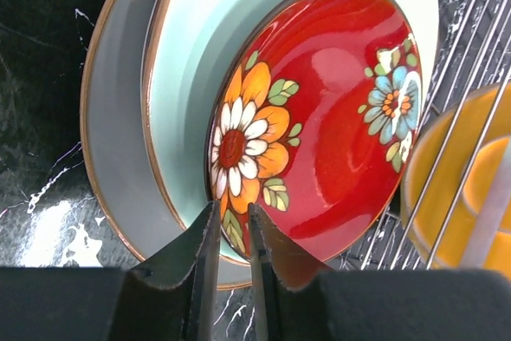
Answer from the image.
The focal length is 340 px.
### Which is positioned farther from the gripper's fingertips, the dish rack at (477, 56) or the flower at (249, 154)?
The dish rack

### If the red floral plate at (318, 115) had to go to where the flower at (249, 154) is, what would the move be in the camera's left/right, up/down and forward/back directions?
4cm to the left; 2cm down; 2cm back

